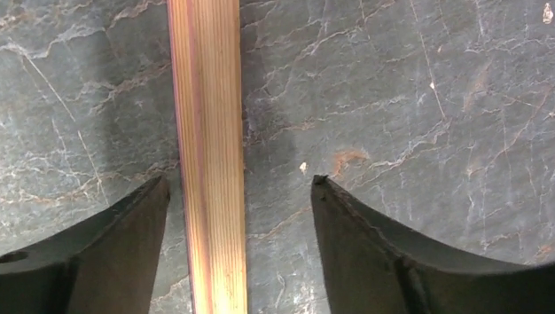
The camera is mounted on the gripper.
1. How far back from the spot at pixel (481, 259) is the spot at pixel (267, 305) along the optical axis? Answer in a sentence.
How much farther the spot at pixel (267, 305) is than the spot at pixel (481, 259) from the camera: 115 mm.
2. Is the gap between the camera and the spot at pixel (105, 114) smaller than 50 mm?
no
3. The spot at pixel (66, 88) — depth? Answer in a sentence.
The spot at pixel (66, 88) appears at a camera distance of 124 mm.
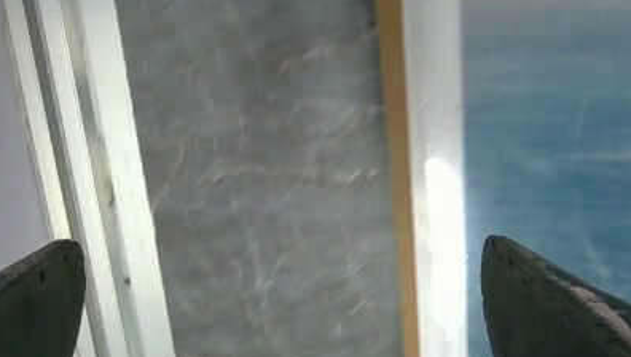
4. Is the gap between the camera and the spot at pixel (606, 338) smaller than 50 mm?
no
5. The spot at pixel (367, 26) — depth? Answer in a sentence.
The spot at pixel (367, 26) appears at a camera distance of 216 mm.
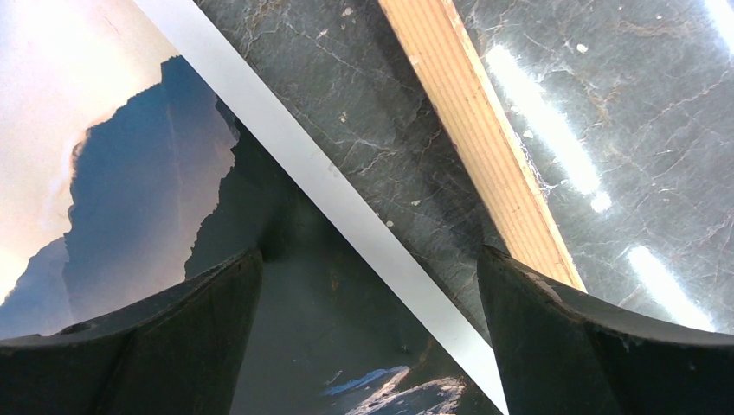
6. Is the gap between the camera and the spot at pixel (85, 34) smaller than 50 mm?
no
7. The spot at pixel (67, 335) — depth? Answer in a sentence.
The spot at pixel (67, 335) appears at a camera distance of 69 mm.
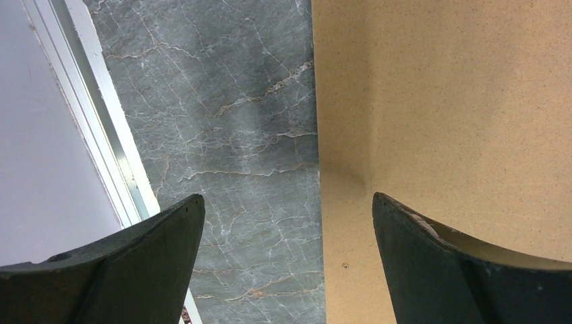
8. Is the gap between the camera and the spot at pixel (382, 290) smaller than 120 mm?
no
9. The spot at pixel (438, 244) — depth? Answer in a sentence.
The spot at pixel (438, 244) appears at a camera distance of 83 mm.
